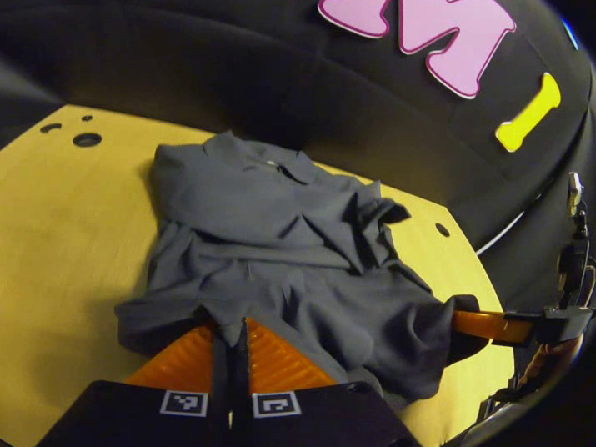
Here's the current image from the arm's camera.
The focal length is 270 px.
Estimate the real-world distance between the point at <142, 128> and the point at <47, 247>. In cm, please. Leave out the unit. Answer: 34.9
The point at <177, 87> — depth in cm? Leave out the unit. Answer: 38.2
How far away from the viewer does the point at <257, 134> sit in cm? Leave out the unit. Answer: 51.2
